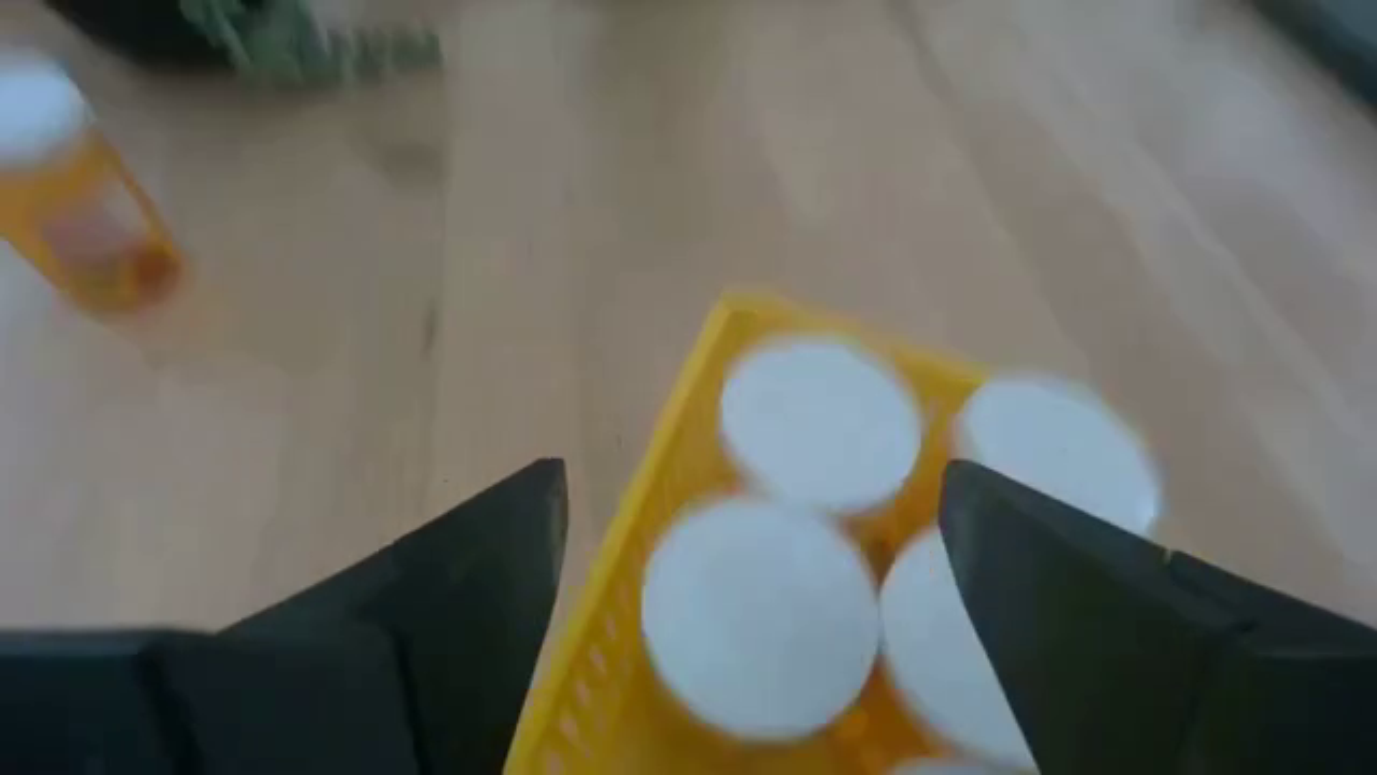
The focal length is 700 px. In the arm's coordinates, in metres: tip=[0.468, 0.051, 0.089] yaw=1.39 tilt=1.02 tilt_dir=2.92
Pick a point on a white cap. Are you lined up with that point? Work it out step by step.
White cap: pixel (758, 593)
Going straight down, the gripper lands at: (740, 571)
Error right in the picture ~ 0.004 m
Error up in the picture ~ -0.004 m
Picture right, in the arm's axes = (cos(yaw), sin(yaw)) = (cos(1.39), sin(1.39)) = (0.180, 0.984)
Picture up, in the arm's axes = (-sin(yaw), cos(yaw)) = (-0.984, 0.180)
Move = error right * picture right + error up * picture up = 0.004 * (0.180, 0.984) + (-0.004) * (-0.984, 0.180) = (0.005, 0.003) m
Target = tip + move = (0.468, 0.051) + (0.005, 0.003) = (0.473, 0.054) m
Length of the move = sqrt(0.005**2 + 0.003**2) = 0.006 m
Lined up (within 0.02 m)? 0.006 < 0.02, so yes
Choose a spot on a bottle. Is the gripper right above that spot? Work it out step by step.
Bottle: pixel (82, 227)
Going straight down, the gripper lands at: (740, 571)
Error right in the picture ~ -0.198 m
Error up in the picture ~ 0.119 m
Picture right, in the arm's axes = (cos(yaw), sin(yaw)) = (cos(1.39), sin(1.39)) = (0.180, 0.984)
Picture up, in the arm's axes = (-sin(yaw), cos(yaw)) = (-0.984, 0.180)
Move = error right * picture right + error up * picture up = -0.198 * (0.180, 0.984) + 0.119 * (-0.984, 0.180) = (-0.153, -0.173) m
Target = tip + move = (0.468, 0.051) + (-0.153, -0.173) = (0.315, -0.122) m
Length of the move = sqrt((-0.153)**2 + (-0.173)**2) = 0.231 m
Lined up (within 0.02 m)? 0.231 >= 0.02, so no
